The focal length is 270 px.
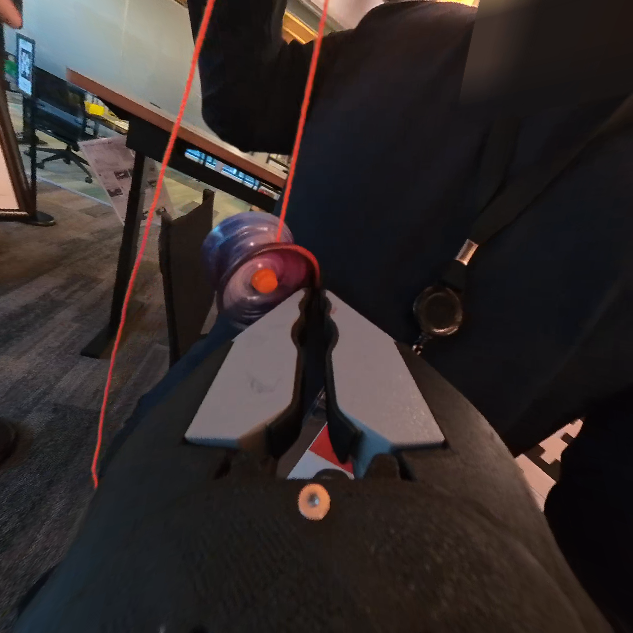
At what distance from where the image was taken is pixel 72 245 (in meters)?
1.993

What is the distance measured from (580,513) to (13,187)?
3.320ft

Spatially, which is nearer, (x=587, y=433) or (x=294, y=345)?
(x=294, y=345)

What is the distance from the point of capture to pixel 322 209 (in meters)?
0.246

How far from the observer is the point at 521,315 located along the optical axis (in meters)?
0.205

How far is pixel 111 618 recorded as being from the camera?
38 millimetres

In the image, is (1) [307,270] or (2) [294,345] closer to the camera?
(2) [294,345]

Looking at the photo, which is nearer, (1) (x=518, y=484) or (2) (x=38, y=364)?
(1) (x=518, y=484)

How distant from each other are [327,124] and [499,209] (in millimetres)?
172

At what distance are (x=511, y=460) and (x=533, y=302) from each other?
0.190 meters

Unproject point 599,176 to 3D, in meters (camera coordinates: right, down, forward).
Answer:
(0.197, -0.097, 0.185)

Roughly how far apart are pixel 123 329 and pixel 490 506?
1892 mm

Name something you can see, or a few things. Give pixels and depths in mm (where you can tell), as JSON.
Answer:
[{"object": "red string", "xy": [302, 120]}, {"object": "purple yoyo", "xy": [255, 274], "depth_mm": 126}]

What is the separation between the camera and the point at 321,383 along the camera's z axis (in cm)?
22.1

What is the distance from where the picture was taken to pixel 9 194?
55.1 centimetres

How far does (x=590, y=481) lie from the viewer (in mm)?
219

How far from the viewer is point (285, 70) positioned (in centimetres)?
29.3

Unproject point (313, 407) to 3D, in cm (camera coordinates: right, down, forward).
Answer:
(-0.3, 7.7, 22.4)
